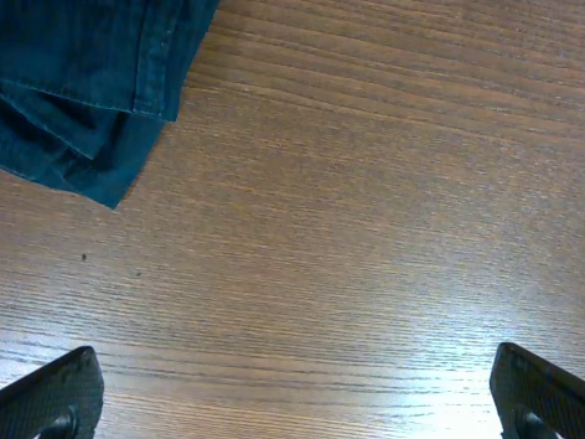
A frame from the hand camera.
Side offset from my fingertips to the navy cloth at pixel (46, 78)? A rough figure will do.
left 101 mm
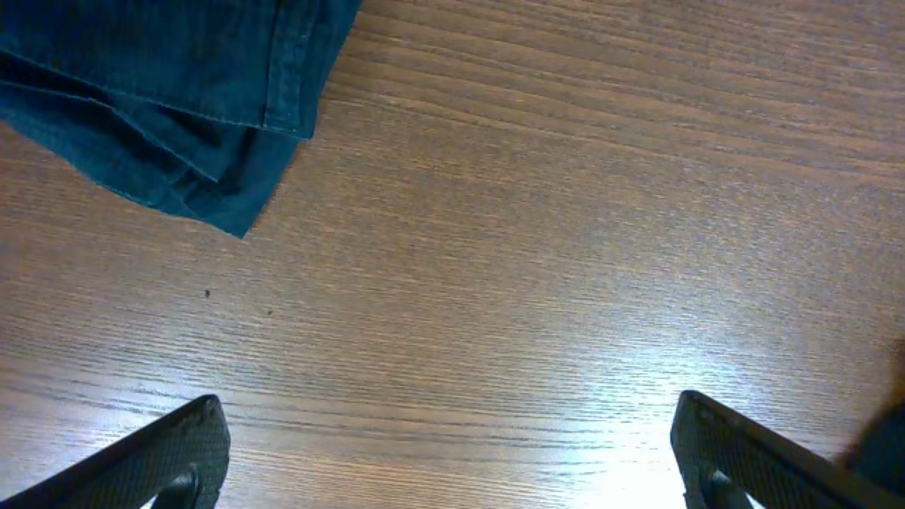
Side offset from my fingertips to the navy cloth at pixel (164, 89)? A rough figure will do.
left 101 mm
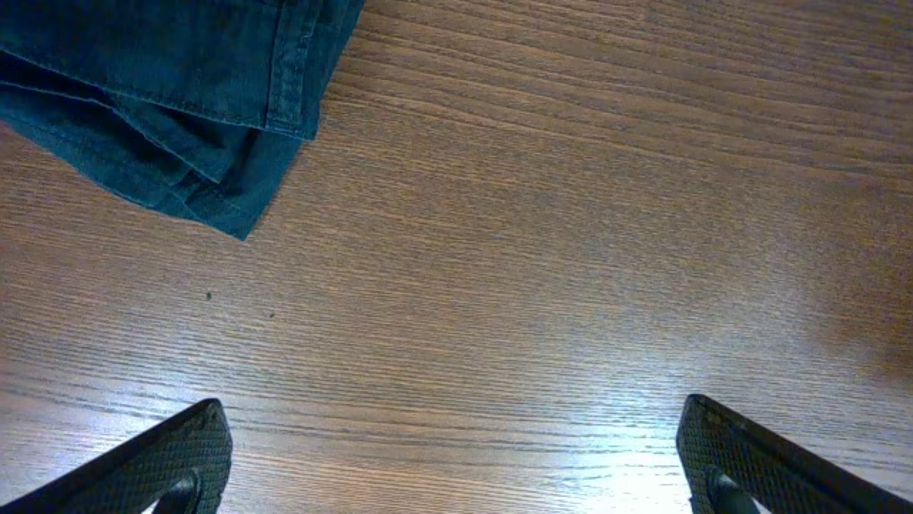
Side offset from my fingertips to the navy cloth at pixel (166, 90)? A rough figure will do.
left 101 mm
